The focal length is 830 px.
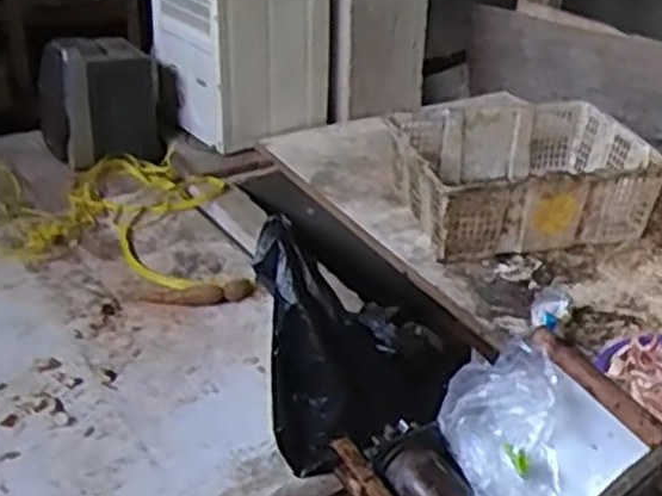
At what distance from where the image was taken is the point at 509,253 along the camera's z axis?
1509 mm

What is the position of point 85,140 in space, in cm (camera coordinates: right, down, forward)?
(-54.7, -24.2, 188.2)

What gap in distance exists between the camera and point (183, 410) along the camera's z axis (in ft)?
3.95

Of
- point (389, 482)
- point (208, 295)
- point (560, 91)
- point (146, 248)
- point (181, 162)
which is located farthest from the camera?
point (560, 91)

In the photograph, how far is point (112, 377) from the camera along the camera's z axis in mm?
1270

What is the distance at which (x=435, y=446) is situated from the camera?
2.515ft

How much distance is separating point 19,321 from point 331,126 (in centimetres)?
88.0

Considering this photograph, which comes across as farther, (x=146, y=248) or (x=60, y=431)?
(x=146, y=248)

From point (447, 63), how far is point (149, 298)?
1.24 meters

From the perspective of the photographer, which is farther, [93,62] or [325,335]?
[93,62]

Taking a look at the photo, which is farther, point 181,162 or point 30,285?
point 181,162

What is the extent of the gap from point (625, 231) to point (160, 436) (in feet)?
3.08

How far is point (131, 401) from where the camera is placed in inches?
47.91

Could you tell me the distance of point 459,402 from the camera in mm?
751

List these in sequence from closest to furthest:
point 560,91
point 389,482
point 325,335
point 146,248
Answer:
point 389,482
point 325,335
point 146,248
point 560,91

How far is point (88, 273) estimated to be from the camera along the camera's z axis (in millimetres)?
1508

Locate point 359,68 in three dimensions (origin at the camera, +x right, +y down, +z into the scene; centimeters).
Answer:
(6.9, -43.2, 198.5)

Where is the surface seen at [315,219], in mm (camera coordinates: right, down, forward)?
(-35, -64, 1894)

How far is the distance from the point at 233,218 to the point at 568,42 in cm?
96.8

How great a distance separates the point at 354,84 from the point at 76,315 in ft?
3.01

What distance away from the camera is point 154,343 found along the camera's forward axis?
1343 mm

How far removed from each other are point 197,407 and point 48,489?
0.23 meters

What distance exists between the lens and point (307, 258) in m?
1.09
